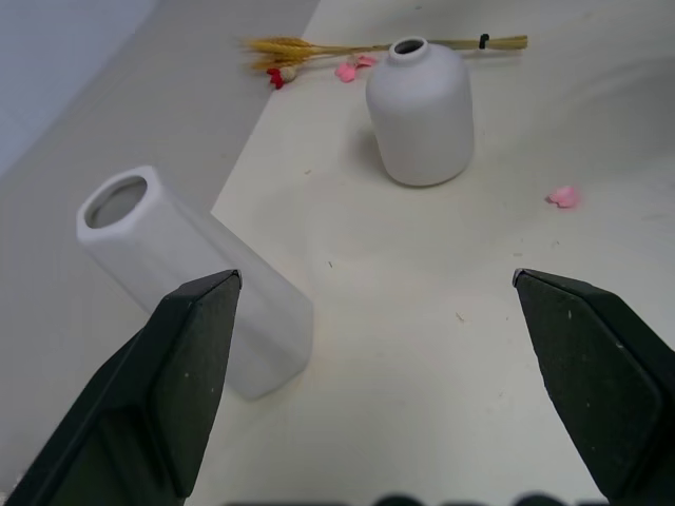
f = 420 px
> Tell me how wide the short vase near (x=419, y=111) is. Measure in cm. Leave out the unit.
7.1
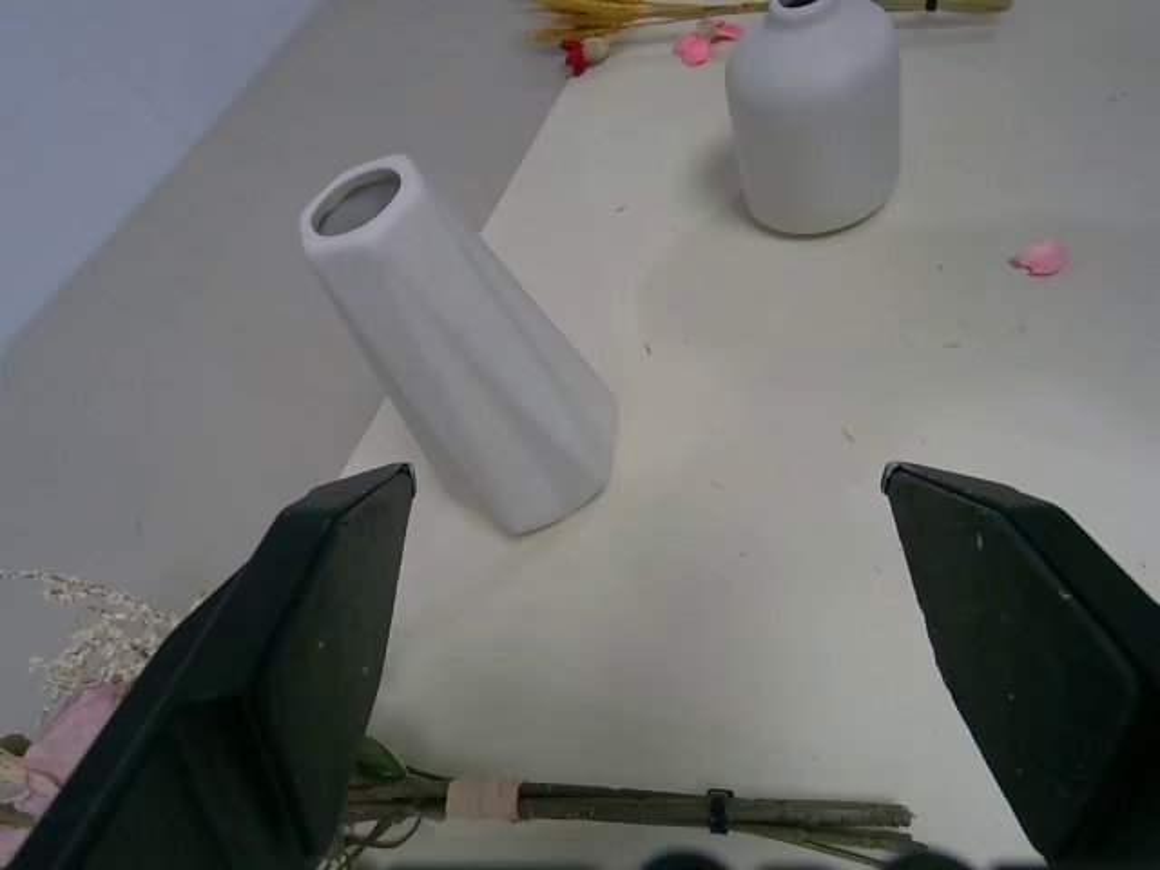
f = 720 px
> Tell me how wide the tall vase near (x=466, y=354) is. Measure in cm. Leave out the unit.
5.8
